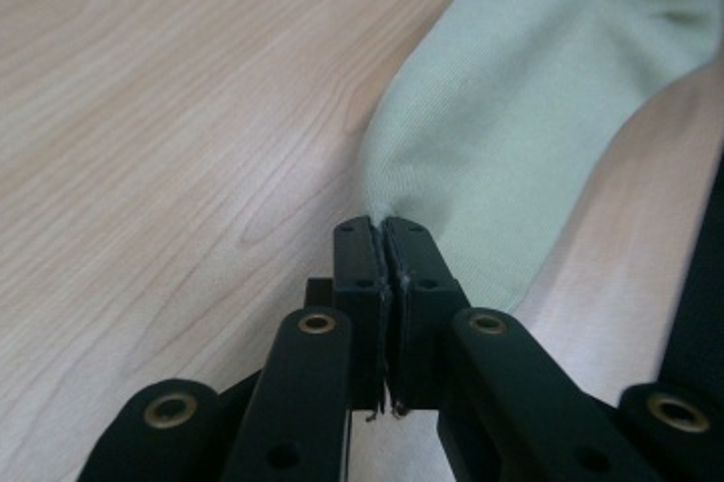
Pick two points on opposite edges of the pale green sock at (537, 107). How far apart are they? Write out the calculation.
True size ≈ 7.8 cm
Endpoints: (435, 27), (600, 156)
Size in the image = sqrt((600 - 435)^2 + (156 - 27)^2) = 209 px
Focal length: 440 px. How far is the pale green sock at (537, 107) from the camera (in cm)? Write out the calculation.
Distance from the camera = focal length * true size / size in the image = 440 * 7.8 / 209 = 16.4 cm
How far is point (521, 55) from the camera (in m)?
0.156
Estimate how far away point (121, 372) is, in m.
0.118
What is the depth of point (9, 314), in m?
0.123
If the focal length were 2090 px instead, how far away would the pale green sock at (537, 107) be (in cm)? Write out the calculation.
Distance from the camera = focal length * true size / size in the image = 2090 * 7.8 / 209 = 78.0 cm
